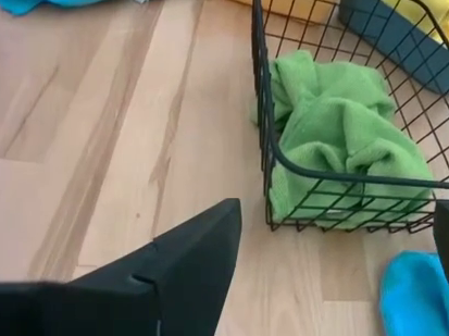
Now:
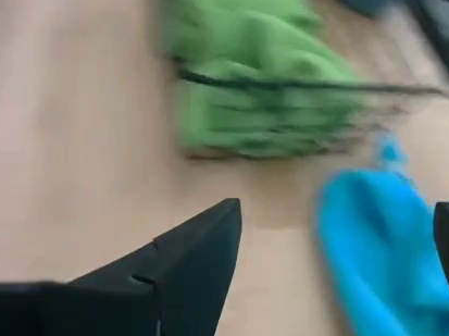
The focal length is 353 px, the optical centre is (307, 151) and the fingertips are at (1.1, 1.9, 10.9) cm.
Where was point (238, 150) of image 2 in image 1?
[316, 226]
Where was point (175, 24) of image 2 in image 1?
[273, 103]
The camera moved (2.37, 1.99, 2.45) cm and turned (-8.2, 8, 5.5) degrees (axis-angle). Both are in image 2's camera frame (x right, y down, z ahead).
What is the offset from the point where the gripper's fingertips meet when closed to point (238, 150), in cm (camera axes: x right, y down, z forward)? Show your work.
In image 1: (316, 226)
Lens distortion: small
Corrected for the turn = (316, 226) rotated by (8.2, -8, -5.5) degrees = (271, 176)
Parallax in x = 271 - 238 = 33 px
Pixels from centre = 271 - 307 = -36 px
Depth = (focal length * move right - pixels from centre * move ahead) / parallax = (353 * 2.37 - (-36) * 2.45) / 33 = (836.61 - (-88.2)) / 33 = 924.81 / 33 = 28.0 cm
Right of the camera = (x - centre x) * depth / focal length = (238 - 307) * 28.0 / 353 = -5.5 cm
Down from the camera = (y - centre y) * depth / focal length = (150 - 151) * 28.0 / 353 = -0.1 cm
From the fingertips = (right, down, depth) - fingertips = (-5.5, -0.1, 28.0) - (1.1, 1.9, 10.9) = (-6.6, -2.0, 17.1) cm
Between the fingers? no
